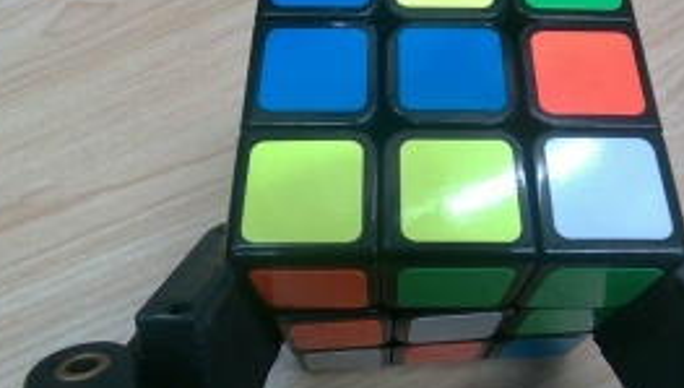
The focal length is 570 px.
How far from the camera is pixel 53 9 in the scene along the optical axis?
17.8 cm

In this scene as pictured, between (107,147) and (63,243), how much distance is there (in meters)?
0.027

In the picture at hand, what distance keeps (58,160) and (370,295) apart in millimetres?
110

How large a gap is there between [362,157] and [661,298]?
46 millimetres

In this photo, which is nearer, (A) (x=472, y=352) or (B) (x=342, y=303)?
(B) (x=342, y=303)

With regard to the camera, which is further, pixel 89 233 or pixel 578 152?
pixel 89 233

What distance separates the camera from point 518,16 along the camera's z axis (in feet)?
0.257

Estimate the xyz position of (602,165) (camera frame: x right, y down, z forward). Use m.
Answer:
(0.032, -0.004, 0.068)

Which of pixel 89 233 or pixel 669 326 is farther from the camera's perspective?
pixel 89 233

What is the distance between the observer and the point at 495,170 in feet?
0.226

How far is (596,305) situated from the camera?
0.076 meters

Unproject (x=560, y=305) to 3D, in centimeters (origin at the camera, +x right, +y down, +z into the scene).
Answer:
(3.1, 1.6, 7.6)

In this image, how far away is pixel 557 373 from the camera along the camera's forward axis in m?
0.110

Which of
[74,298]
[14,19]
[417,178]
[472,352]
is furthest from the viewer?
[14,19]

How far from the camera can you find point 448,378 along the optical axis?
11.2 centimetres

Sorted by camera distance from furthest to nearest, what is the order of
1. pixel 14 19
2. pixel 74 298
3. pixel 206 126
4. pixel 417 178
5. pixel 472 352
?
pixel 14 19 > pixel 206 126 > pixel 74 298 > pixel 472 352 > pixel 417 178

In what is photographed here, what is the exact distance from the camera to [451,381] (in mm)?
112

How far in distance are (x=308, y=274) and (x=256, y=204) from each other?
0.034 feet

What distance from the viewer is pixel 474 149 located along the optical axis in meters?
0.070

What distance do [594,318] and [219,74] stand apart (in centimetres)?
11.7

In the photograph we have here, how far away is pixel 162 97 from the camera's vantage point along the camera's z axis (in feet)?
0.515

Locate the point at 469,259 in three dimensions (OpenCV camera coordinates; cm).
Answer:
(1.5, 0.8, 6.5)
